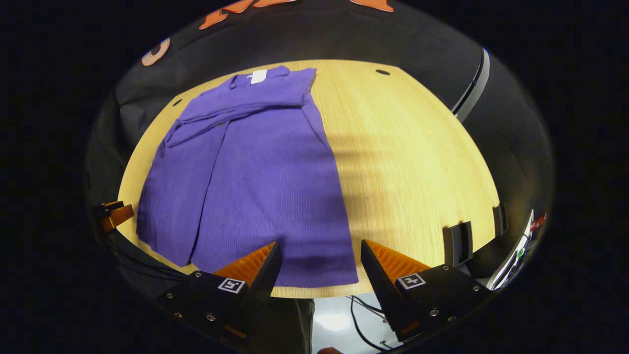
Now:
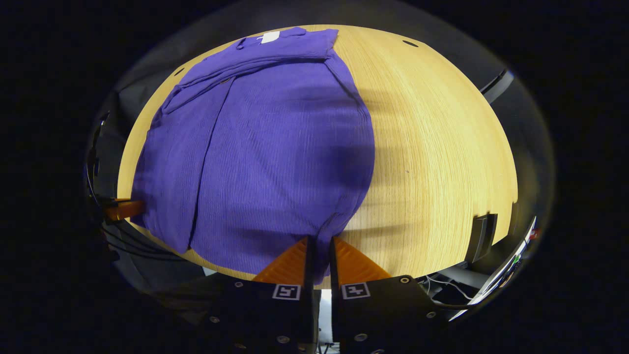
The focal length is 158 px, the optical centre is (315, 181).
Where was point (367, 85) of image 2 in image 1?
[335, 129]
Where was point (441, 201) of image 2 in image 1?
[402, 219]
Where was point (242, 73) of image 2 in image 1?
[235, 117]
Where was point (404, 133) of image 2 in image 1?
[364, 168]
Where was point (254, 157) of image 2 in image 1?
[247, 192]
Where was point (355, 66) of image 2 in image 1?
[327, 110]
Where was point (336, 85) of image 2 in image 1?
[310, 132]
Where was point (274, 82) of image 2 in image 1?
[261, 129]
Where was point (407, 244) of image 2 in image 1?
hidden
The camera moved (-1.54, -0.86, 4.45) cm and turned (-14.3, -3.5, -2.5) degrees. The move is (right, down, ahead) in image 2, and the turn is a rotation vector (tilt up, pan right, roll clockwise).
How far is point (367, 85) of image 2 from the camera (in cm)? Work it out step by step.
Match in image 1: (335, 129)
Lens distortion: too large to triangulate
Depth by eye ≈ 16.2 cm
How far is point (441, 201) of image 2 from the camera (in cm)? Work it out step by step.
Match in image 1: (402, 219)
Lens distortion: too large to triangulate
Depth by eye ≈ 12.5 cm
